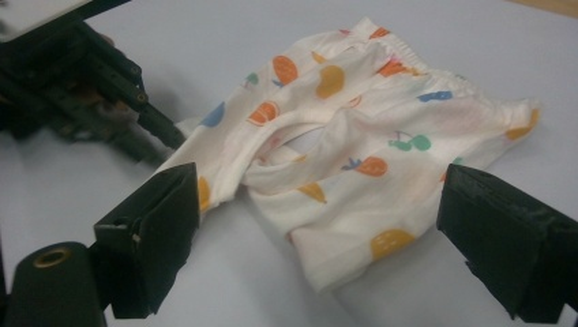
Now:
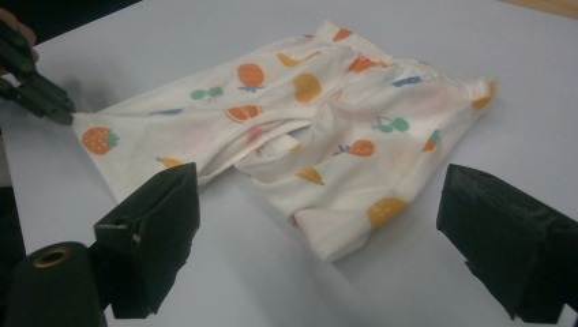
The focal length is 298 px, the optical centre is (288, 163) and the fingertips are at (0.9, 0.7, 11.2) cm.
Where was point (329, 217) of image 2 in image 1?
[328, 240]
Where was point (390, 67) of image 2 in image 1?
[421, 76]
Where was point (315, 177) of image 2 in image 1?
[318, 194]
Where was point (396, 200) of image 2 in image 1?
[403, 233]
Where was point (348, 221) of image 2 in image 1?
[348, 250]
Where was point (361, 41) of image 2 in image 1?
[398, 43]
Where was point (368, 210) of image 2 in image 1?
[372, 240]
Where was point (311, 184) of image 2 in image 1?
[312, 201]
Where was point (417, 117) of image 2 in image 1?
[442, 137]
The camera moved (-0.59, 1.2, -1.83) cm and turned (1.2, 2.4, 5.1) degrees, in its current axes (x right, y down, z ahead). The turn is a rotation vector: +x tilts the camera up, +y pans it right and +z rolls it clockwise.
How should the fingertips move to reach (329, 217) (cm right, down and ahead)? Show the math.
Same point in image 1: (328, 240)
Lens distortion: small
With the camera's turn undone = (328, 240) rotated by (-1.2, -2.4, -5.1) degrees = (323, 243)
Shift in y = 243 - 217 = 26 px
Pixels from centre = 243 - 163 = 80 px
Depth = (focal length * move down - pixels from centre * move ahead) / shift = (298 * 1.2 - 80 * (-1.83)) / 26 = (357.6 - (-146.4)) / 26 = 504 / 26 = 19.4 cm
Right of the camera = (x - centre x) * depth / focal length = (329 - 288) * 19.4 / 298 = 2.7 cm
Down from the camera = (y - centre y) * depth / focal length = (217 - 163) * 19.4 / 298 = 3.5 cm
Offset = (right, down, depth) - fingertips = (2.7, 3.5, 19.4) - (0.9, 0.7, 11.2) = (1.8, 2.8, 8.2) cm
Between the fingers? no
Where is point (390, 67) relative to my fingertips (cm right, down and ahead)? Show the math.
Same point in image 1: (421, 76)
Lens distortion: small
With the camera's turn undone = (421, 76) rotated by (-1.2, -2.4, -5.1) degrees = (398, 73)
Shift in x = 398 - 390 = 8 px, too small to triangulate
Estimated depth ~ 25.1 cm
Right of the camera = (x - centre x) * depth / focal length = (390 - 288) * 25.1 / 298 = 8.6 cm
Down from the camera = (y - centre y) * depth / focal length = (67 - 163) * 25.1 / 298 = -8.1 cm
Offset = (right, down, depth) - fingertips = (8.6, -8.1, 25.1) - (0.9, 0.7, 11.2) = (7.7, -8.8, 13.9) cm
Between the fingers? no
